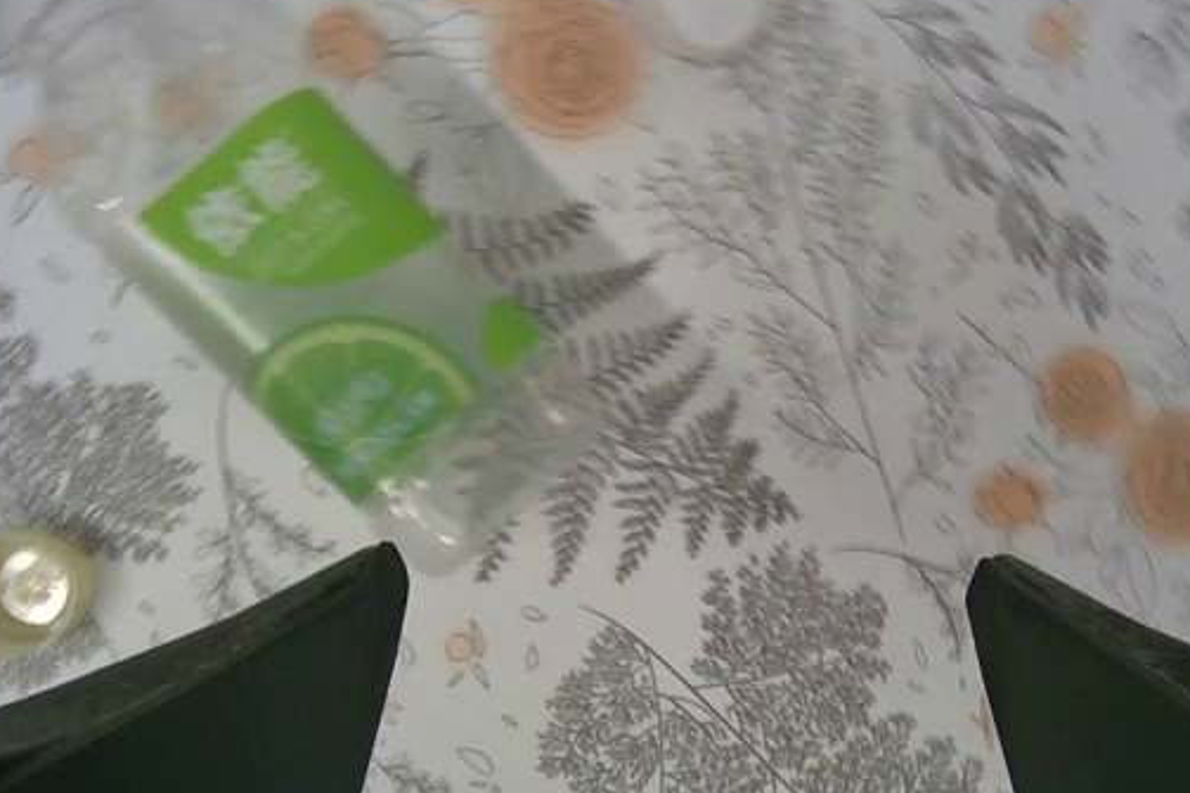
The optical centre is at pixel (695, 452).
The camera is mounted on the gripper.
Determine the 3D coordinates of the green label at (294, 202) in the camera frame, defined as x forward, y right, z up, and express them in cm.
(18.8, -8.2, 5.1)
